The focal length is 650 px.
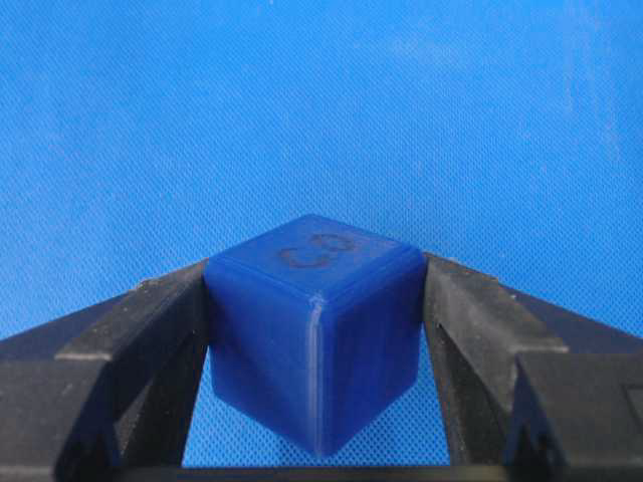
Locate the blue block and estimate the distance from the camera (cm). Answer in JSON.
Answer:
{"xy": [313, 336], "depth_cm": 12.0}

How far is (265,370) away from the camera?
0.440ft

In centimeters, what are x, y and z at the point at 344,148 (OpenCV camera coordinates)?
(0.9, -3.4, 21.9)

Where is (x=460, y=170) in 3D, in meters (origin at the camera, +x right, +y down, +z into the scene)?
(0.048, -0.027, 0.219)

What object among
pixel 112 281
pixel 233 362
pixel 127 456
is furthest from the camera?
pixel 112 281

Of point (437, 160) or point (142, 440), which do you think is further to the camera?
point (437, 160)

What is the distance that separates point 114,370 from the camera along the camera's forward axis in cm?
9.3

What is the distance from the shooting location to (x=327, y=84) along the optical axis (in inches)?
8.88

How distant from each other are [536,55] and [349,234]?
0.426 ft

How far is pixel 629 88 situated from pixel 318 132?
113mm

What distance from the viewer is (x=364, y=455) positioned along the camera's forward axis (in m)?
0.19

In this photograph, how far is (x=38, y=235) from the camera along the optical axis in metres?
0.20

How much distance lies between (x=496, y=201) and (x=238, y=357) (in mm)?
115

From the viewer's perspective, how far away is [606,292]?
20.8 centimetres

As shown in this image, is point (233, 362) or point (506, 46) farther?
point (506, 46)

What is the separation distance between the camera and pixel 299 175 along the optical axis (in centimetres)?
21.4

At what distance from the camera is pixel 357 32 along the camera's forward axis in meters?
0.23

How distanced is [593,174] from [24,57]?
0.20 meters
